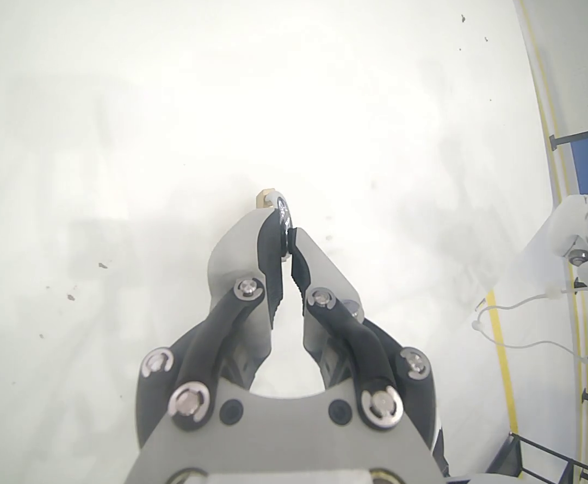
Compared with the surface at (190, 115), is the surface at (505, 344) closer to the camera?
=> No.
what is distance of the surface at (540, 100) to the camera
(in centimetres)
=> Around 225.2 cm.
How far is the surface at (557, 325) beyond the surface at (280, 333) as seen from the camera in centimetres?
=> Around 210.8 cm.
